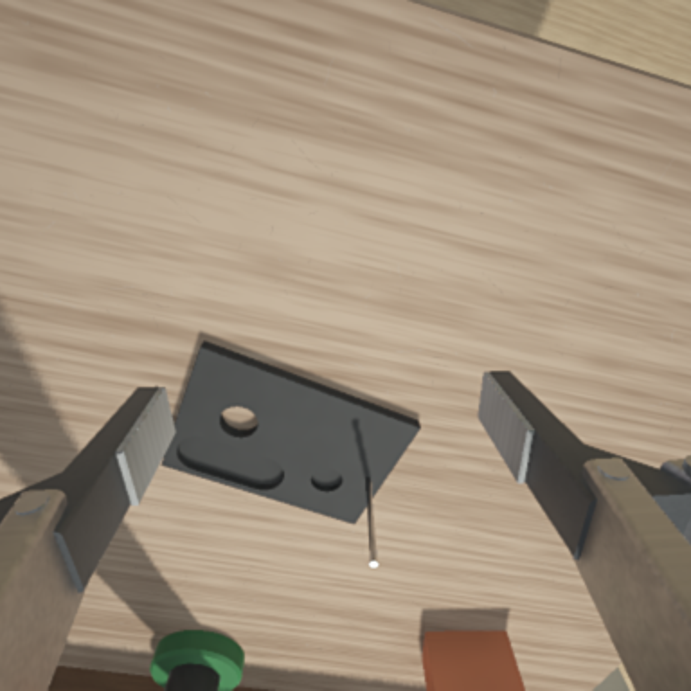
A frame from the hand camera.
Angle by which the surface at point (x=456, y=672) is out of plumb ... 0 deg
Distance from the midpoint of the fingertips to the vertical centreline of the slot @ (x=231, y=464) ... 17 centimeters
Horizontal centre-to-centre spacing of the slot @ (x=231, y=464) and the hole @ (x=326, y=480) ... 7 centimeters
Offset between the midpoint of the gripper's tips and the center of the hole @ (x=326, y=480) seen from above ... 17 centimeters
